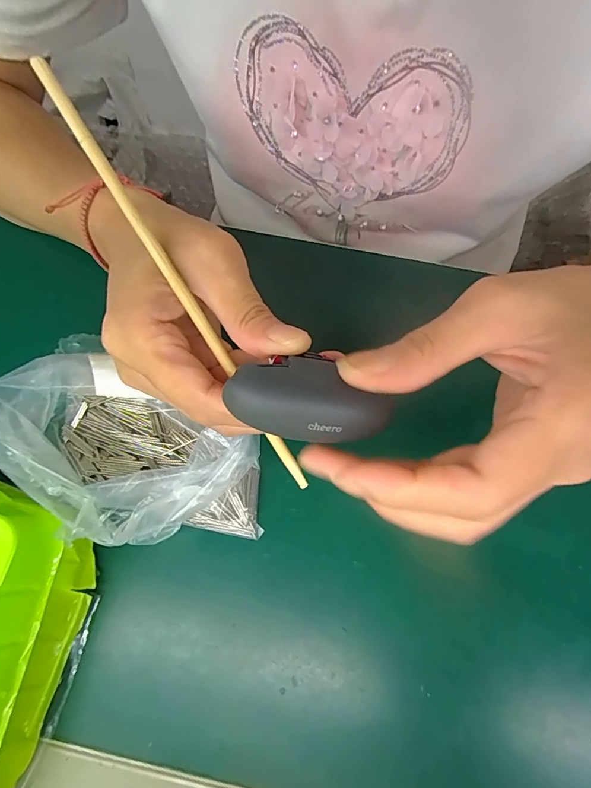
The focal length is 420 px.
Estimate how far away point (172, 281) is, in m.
0.167
